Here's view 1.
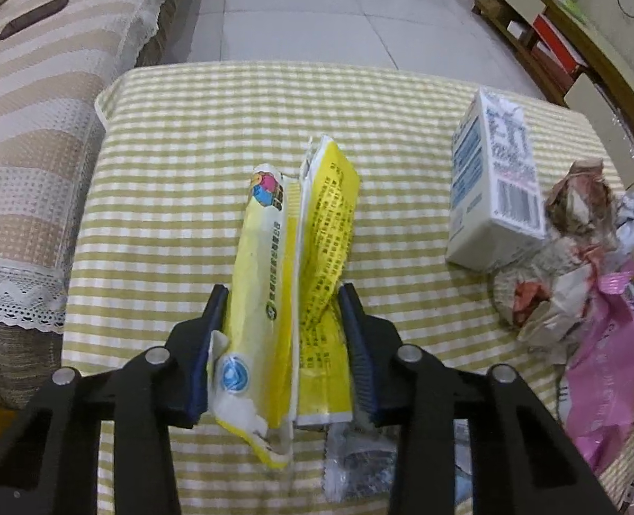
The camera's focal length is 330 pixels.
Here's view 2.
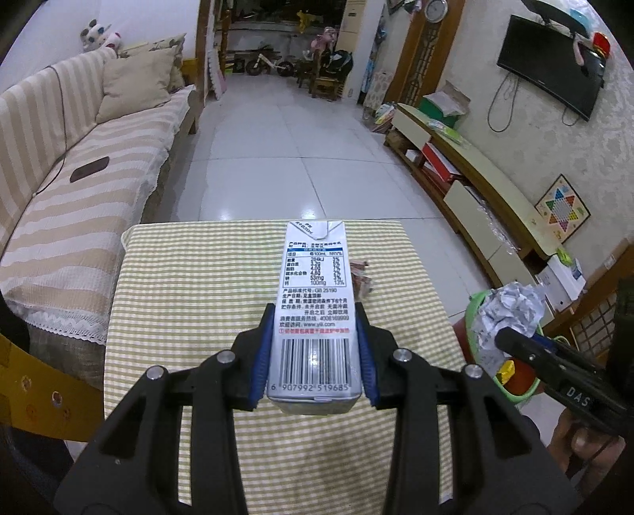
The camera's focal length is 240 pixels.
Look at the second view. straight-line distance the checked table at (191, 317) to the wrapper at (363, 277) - 0.244 meters
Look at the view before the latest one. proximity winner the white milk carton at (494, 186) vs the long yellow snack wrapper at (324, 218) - The long yellow snack wrapper
